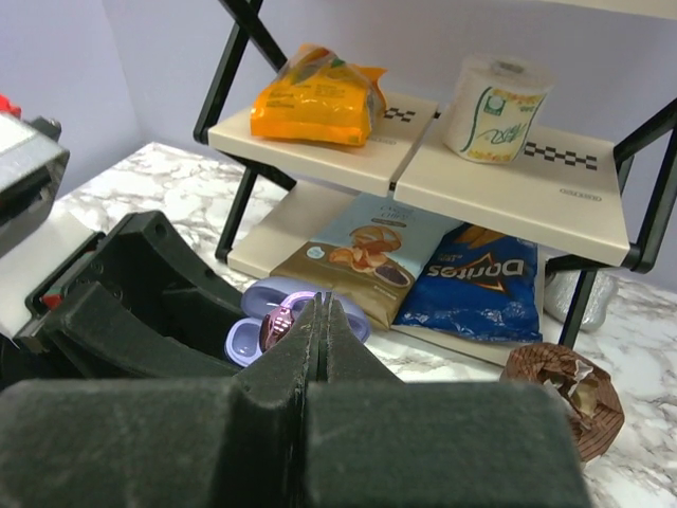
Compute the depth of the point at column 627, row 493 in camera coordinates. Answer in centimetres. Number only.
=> 44
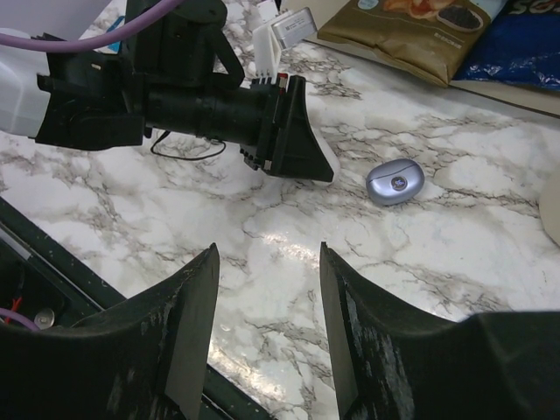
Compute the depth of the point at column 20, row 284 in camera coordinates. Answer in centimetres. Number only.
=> 46
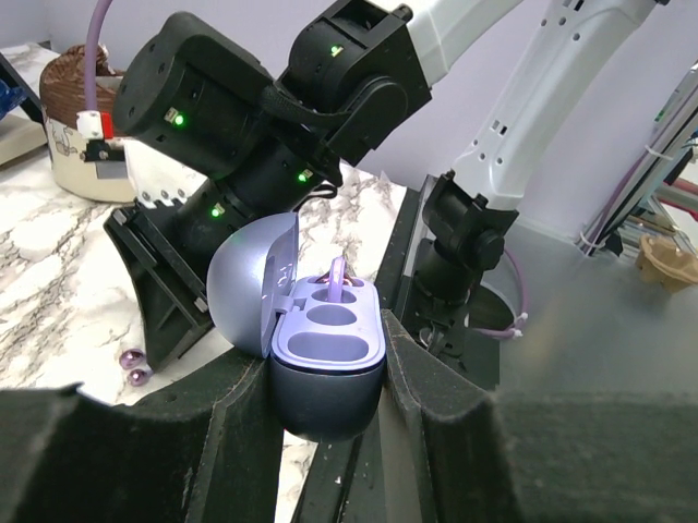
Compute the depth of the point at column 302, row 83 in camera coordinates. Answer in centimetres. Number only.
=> 26
